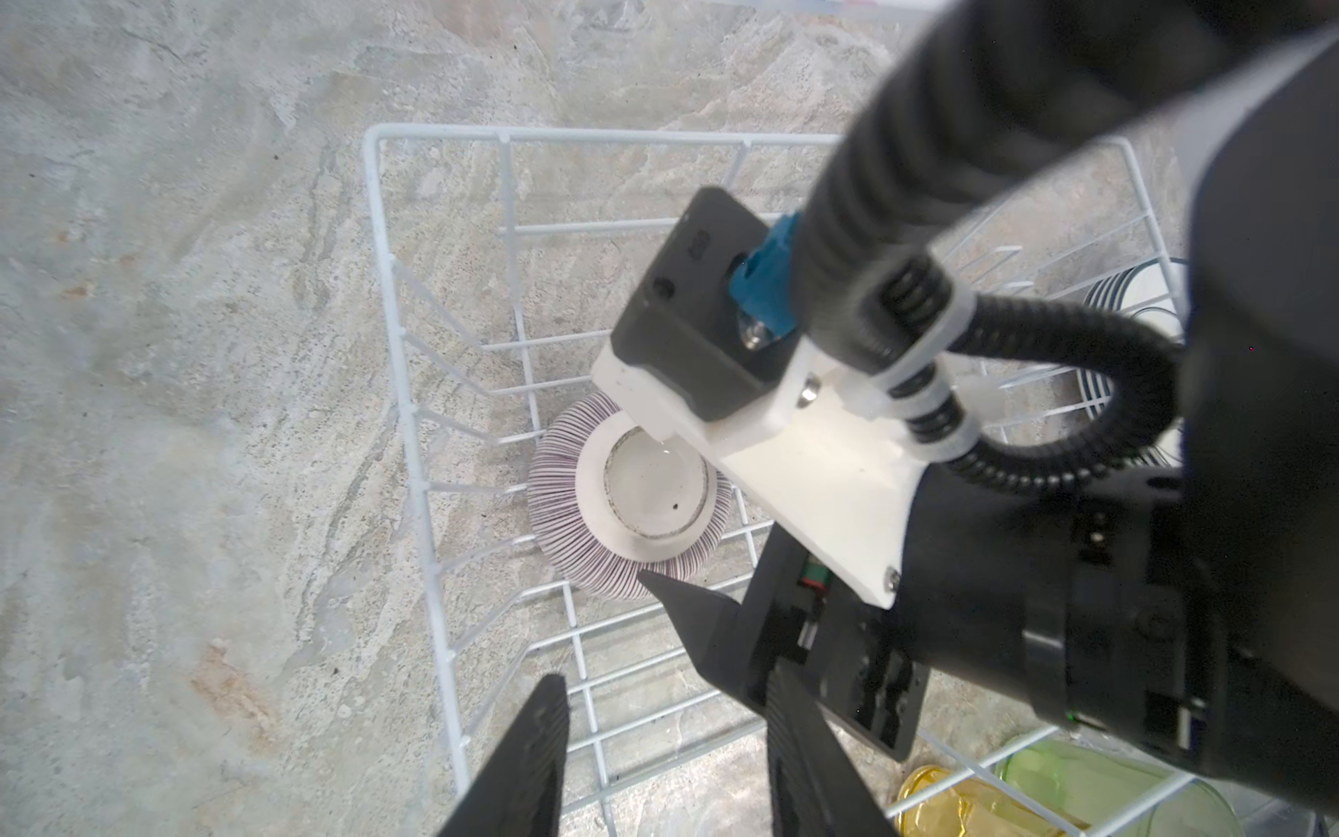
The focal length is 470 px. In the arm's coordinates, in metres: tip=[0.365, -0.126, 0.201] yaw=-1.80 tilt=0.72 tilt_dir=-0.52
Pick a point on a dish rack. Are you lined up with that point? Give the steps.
Dish rack: at (509, 239)
Where the gripper would land if lowered straight down: (572, 598)
Offset right in the image ≈ -0.043 m
Offset up in the image ≈ 0.166 m
Image right, in the arm's axes = (cos(yaw), sin(yaw)) = (cos(-1.80), sin(-1.80)) = (-0.227, -0.974)
Image up, in the arm's axes = (-sin(yaw), cos(yaw)) = (0.974, -0.227)
Move = offset right * image right + offset up * image up = -0.043 * (-0.227, -0.974) + 0.166 * (0.974, -0.227) = (0.171, 0.004) m
Target = tip + move = (0.365, -0.126) + (0.171, 0.004) = (0.536, -0.122) m
Length of the move = sqrt(0.171^2 + 0.004^2) = 0.171 m
Lined up (within 0.02 m)? 0.171 >= 0.02, so no
